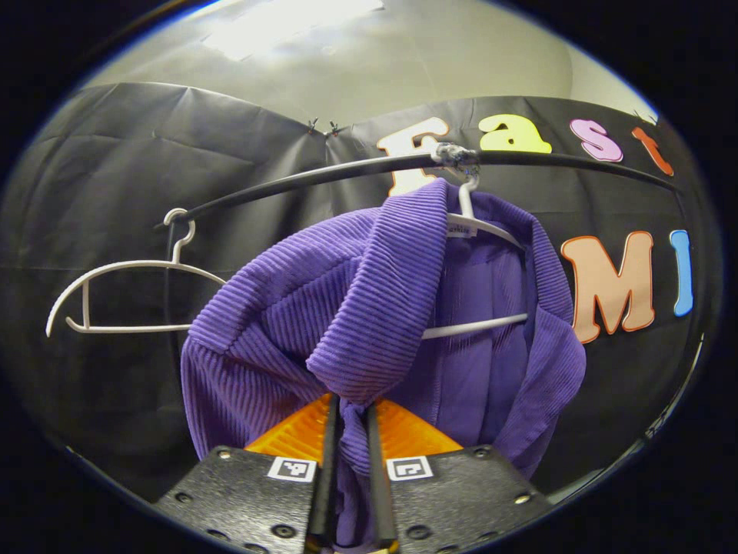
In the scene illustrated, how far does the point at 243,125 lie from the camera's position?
0.571 meters

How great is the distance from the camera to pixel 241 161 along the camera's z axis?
571 mm

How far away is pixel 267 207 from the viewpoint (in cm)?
63.5

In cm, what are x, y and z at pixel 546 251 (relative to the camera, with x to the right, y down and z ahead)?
(16.2, -2.6, 18.1)

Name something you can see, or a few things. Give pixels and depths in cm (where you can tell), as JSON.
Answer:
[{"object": "white hanger", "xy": [467, 202]}, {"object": "black rail", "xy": [322, 176], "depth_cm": 21.7}]

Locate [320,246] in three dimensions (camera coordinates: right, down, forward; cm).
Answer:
(-2.6, -1.9, 13.1)

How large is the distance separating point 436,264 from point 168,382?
610 millimetres

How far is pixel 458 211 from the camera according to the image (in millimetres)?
191

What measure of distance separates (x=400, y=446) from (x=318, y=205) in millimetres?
833

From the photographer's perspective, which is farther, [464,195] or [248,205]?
[248,205]

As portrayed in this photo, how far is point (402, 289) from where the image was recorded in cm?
12.1

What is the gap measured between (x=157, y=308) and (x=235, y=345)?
0.465 metres

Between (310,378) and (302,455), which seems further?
(310,378)

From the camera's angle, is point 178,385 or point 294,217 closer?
point 178,385

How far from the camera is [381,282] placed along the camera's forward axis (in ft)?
0.379

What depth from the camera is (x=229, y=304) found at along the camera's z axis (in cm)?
11.3

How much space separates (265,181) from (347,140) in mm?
469

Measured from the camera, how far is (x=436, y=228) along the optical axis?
138 mm
